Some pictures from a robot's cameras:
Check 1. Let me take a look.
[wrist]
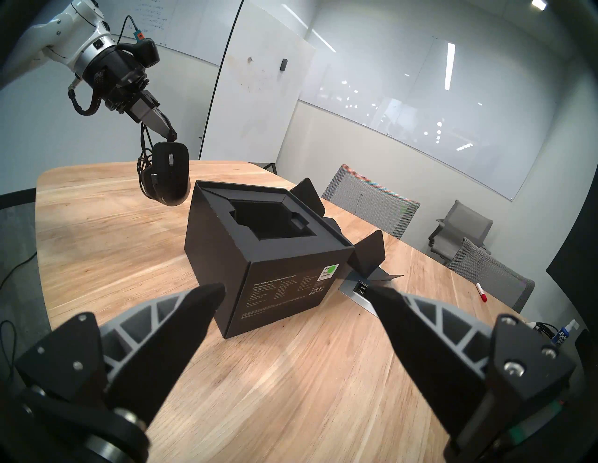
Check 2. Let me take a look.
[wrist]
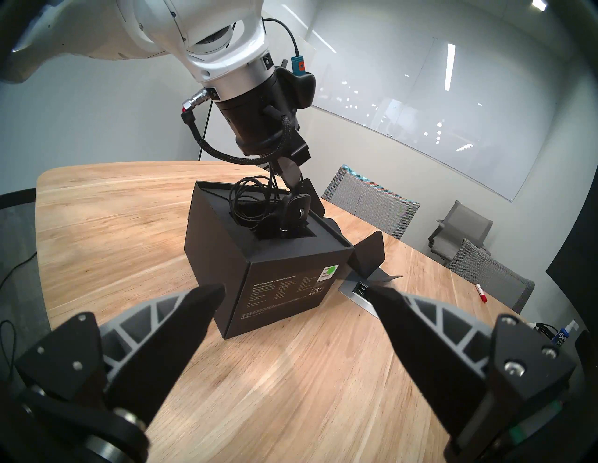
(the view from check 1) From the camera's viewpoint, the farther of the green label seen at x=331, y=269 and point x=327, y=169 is point x=327, y=169.
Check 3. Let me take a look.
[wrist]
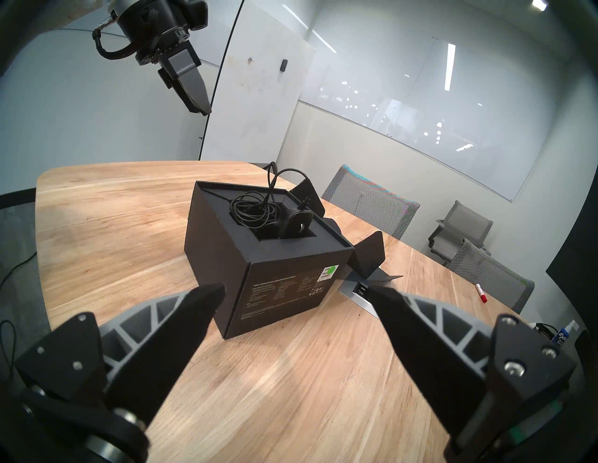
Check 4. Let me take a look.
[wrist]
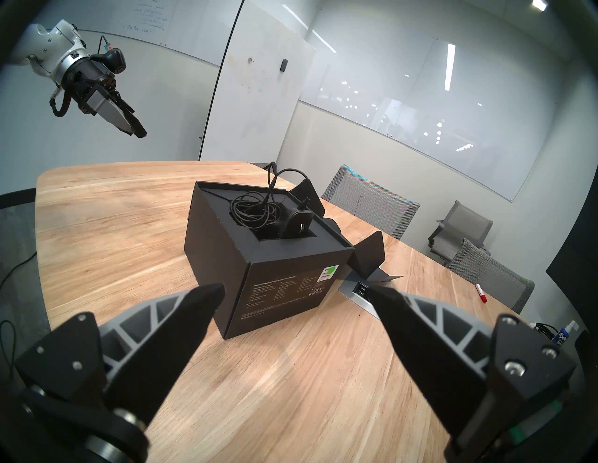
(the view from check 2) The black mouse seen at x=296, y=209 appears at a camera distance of 33 cm.
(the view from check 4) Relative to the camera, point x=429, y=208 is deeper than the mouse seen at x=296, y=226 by 204 cm.
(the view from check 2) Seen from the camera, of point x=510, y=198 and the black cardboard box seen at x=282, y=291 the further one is point x=510, y=198.
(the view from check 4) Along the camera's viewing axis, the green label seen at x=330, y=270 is 40 cm out.
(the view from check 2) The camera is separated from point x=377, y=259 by 50 cm.
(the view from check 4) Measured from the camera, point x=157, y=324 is 7 cm away.
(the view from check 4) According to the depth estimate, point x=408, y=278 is 73 cm from the camera.
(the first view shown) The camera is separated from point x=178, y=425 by 20 cm.
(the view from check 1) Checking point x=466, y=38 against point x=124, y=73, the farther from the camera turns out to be point x=466, y=38.
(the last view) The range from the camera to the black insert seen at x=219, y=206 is 36 cm.
